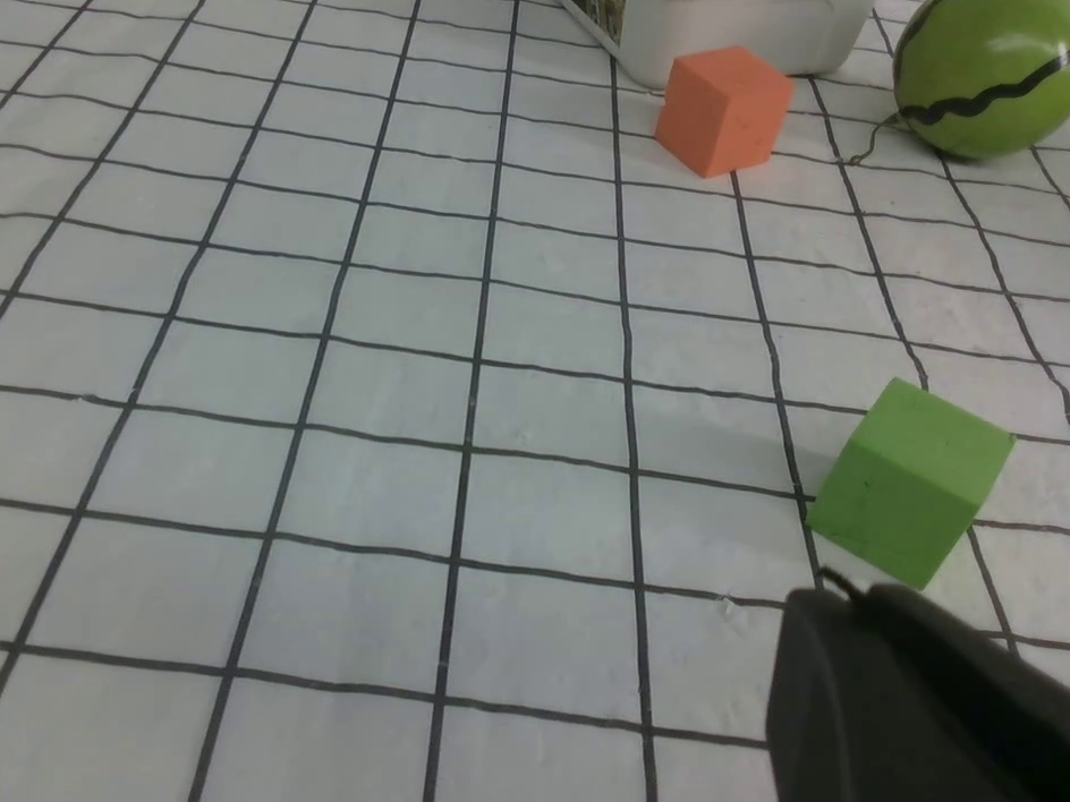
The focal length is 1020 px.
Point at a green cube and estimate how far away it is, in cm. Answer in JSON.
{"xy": [908, 478], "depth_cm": 25.3}
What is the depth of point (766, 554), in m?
0.270
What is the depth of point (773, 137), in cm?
41.2
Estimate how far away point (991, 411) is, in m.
0.325
